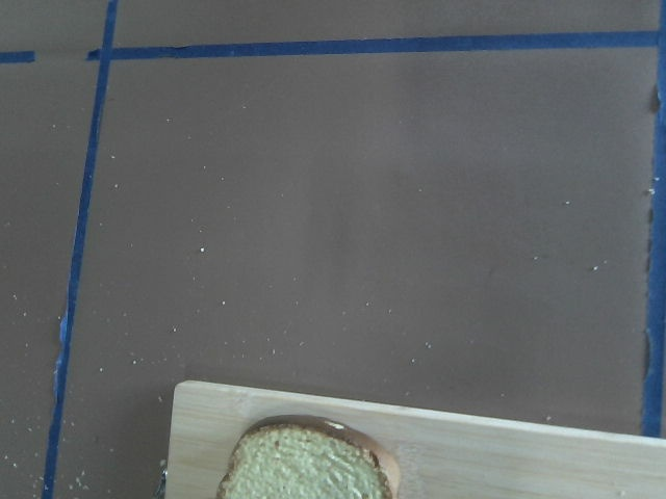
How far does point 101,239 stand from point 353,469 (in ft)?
0.848

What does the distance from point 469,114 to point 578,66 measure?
7.2cm

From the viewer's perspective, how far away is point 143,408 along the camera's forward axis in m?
0.360

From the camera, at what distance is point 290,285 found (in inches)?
13.43

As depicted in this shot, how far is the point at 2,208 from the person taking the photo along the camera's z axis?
0.409 m

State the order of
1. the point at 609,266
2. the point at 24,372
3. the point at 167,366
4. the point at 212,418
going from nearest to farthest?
the point at 609,266
the point at 212,418
the point at 167,366
the point at 24,372

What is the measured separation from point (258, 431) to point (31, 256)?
24.9cm

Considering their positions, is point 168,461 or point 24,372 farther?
point 24,372

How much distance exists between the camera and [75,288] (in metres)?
0.385

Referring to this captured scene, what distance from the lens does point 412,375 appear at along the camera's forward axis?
0.316 metres

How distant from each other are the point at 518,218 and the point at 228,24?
0.260 metres

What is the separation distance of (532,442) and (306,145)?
9.52 inches

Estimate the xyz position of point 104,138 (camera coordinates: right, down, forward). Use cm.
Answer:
(-18.6, -8.9, 39.0)

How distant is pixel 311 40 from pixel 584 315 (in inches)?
10.40

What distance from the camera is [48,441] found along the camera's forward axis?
37.8 cm

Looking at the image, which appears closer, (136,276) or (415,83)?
(415,83)

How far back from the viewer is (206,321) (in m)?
0.354

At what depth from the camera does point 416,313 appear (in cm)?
31.9

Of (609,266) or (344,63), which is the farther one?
(344,63)

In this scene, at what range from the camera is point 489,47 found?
0.321 m

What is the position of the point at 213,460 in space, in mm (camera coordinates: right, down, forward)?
(-82, 145, 328)

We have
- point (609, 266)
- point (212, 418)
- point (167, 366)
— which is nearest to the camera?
point (609, 266)

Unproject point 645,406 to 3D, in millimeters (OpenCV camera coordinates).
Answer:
(183, 94, 282)
